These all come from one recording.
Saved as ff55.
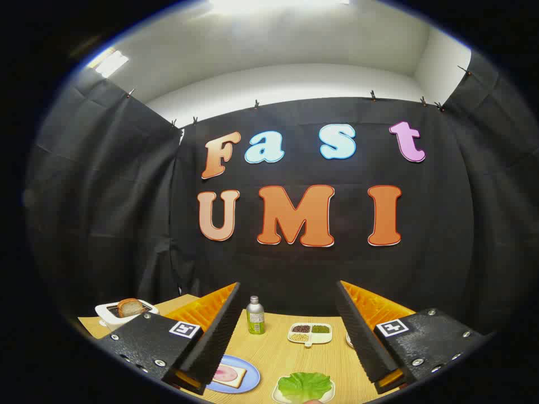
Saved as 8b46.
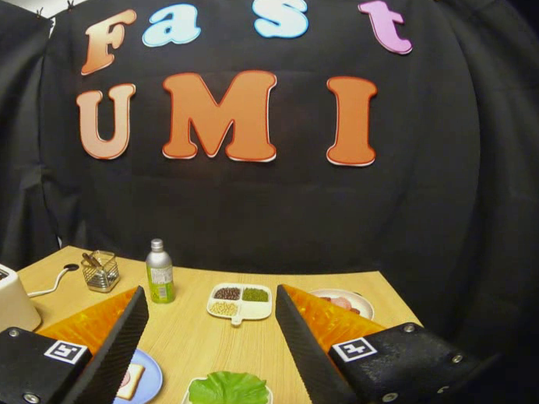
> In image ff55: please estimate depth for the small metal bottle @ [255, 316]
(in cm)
about 52.0cm
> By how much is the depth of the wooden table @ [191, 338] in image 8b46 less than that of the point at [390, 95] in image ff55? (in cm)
54.8cm
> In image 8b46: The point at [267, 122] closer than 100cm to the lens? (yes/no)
yes
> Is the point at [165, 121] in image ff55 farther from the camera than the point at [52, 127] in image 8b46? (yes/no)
yes
